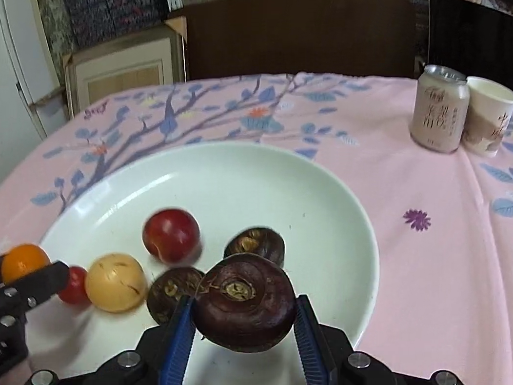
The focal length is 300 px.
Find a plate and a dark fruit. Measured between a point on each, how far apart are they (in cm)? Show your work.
Plate: at (231, 186), depth ≈ 26.7 cm
Dark fruit: at (244, 307), depth ≈ 10.8 cm
Offset in the image plane ≈ 6.8 cm
Depth offset = 26.7 - 10.8 = 15.9 cm
Straight-line distance = √(offset in the image plane² + depth offset²) = √(6.8² + 15.9²) = 17.3 cm
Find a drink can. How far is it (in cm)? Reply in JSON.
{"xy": [442, 89], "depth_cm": 24.1}
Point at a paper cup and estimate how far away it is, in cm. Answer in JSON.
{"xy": [483, 122], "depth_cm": 24.9}
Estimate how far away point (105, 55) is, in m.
1.020
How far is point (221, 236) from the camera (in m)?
0.234
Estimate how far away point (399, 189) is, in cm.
25.5
